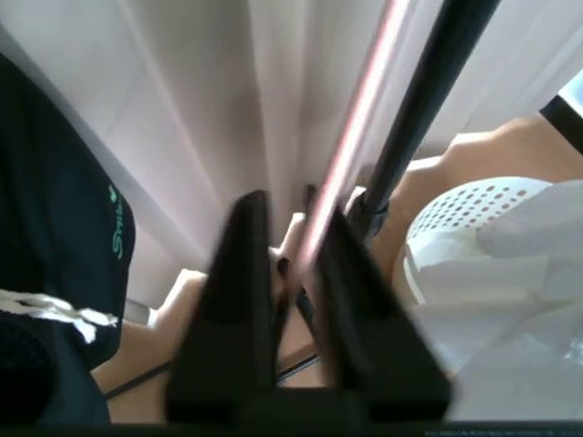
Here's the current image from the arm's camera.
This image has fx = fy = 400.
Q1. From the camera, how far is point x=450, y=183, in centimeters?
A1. approx. 131.9 cm

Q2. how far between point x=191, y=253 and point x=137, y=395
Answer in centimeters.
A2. approx. 46.0 cm

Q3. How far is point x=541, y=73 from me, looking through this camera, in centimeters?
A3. approx. 109.3 cm

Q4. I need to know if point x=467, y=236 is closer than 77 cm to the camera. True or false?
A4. false

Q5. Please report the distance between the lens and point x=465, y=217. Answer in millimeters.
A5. approx. 1137 mm

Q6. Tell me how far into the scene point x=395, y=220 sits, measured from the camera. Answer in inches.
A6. approx. 50.0 in

